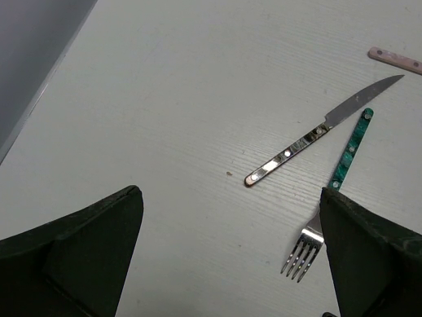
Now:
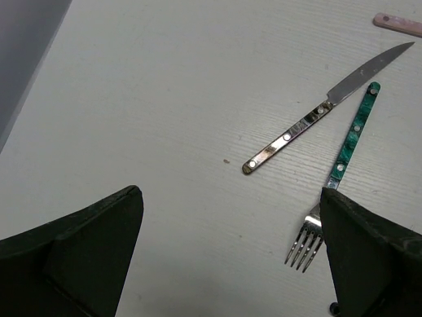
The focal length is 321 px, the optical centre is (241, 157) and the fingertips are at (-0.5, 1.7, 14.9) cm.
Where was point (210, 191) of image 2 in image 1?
[212, 201]
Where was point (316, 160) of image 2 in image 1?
[313, 176]
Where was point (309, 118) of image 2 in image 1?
[309, 137]
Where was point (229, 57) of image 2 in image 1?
[236, 76]
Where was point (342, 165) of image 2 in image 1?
[337, 183]
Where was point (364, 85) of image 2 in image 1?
[359, 111]
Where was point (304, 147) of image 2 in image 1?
[302, 164]
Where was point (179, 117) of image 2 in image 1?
[186, 130]
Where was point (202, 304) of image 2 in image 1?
[198, 310]
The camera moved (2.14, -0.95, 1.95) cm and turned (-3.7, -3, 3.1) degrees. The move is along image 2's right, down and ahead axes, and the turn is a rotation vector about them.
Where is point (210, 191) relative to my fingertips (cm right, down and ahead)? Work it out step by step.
Same point in image 1: (212, 201)
Lens distortion: small
Without the rotation = (212, 201) rotated by (3.7, 3, -3.1) degrees = (231, 181)
Shift in x = 231 − 210 = 21 px
Pixels from centre = 231 − 241 = -10 px
Depth = (focal length × move right − pixels from centre × move ahead) ÷ shift = (321 × 2.14 − (-10) × 1.95) ÷ 21 = (686.94 − (-19.5)) ÷ 21 = 706.44 ÷ 21 = 33.6 cm
Right of the camera = (x − centre x) × depth ÷ focal length = (210 − 241) × 33.6 ÷ 321 = -3.2 cm
Down from the camera = (y − centre y) × depth ÷ focal length = (191 − 157) × 33.6 ÷ 321 = 3.6 cm
From the fingertips = (right, down, depth) − fingertips = (-3.2, 3.6, 33.6) − (-0.5, 1.7, 14.9) = (-2.7, 1.9, 18.7) cm
Would the fingertips close on that exact spot? no
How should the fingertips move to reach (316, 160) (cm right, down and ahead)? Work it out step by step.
Same point in image 1: (313, 176)
Lens distortion: small
Without the rotation = (313, 176) rotated by (3.7, 3, -3.1) degrees = (331, 151)
Shift in x = 331 − 316 = 15 px
Pixels from centre = 331 − 241 = 90 px
Depth = (focal length × move right − pixels from centre × move ahead) ÷ shift = (321 × 2.14 − 90 × 1.95) ÷ 15 = (686.94 − 175.5) ÷ 15 = 511.44 ÷ 15 = 34.1 cm
Right of the camera = (x − centre x) × depth ÷ focal length = (316 − 241) × 34.1 ÷ 321 = 8.0 cm
Down from the camera = (y − centre y) × depth ÷ focal length = (160 − 157) × 34.1 ÷ 321 = 0.3 cm
From the fingertips = (right, down, depth) − fingertips = (8.0, 0.3, 34.1) − (-0.5, 1.7, 14.9) = (8.5, -1.4, 19.2) cm
Would the fingertips close on that exact spot? no
